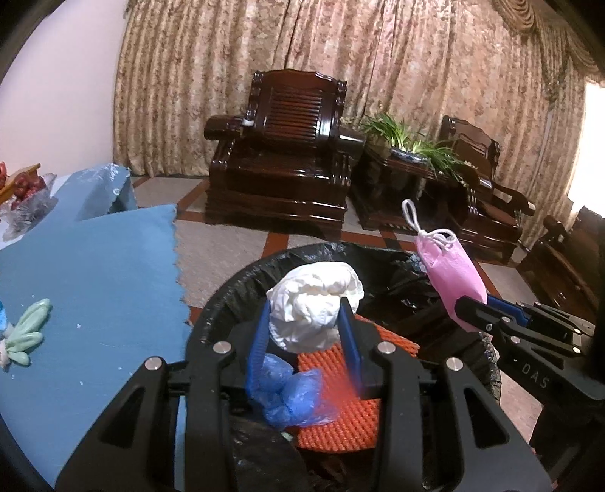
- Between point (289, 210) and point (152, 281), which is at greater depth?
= point (289, 210)
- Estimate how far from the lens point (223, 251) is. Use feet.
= 3.7
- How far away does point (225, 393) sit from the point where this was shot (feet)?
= 0.2
